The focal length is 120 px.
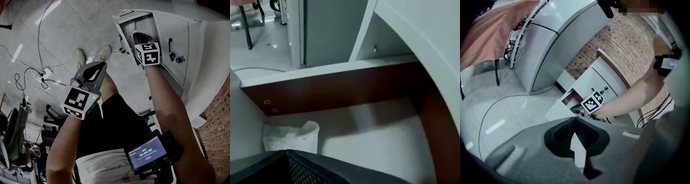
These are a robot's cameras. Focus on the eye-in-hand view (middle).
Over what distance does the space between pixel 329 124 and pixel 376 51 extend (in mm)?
132

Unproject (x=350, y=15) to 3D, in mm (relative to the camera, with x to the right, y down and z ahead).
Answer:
(40, -293, 469)

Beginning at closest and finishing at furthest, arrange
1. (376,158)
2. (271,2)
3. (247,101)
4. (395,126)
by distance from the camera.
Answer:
(247,101), (376,158), (395,126), (271,2)

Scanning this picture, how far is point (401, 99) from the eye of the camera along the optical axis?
274mm

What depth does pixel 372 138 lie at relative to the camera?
0.221 meters

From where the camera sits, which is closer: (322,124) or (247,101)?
(247,101)

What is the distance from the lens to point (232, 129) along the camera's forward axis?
0.091m

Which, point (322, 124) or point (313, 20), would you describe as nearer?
point (322, 124)

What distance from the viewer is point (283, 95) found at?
0.492 ft

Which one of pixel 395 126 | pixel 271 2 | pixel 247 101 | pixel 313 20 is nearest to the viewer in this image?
pixel 247 101

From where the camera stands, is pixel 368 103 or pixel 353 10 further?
pixel 353 10

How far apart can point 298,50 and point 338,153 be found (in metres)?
0.452

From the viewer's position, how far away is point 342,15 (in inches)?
17.92

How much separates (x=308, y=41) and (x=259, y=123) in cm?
42.8

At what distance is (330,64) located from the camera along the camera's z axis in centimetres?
66.6

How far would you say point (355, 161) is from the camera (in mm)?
195

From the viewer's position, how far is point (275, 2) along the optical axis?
0.939 meters

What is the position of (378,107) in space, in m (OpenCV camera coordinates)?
(0.063, 0.027, 0.253)

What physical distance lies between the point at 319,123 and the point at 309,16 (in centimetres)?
38.5

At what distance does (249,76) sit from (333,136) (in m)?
0.598

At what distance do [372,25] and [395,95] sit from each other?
0.529ft

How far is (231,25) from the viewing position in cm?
76.7

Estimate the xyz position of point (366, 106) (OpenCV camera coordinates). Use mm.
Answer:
(39, 26, 248)
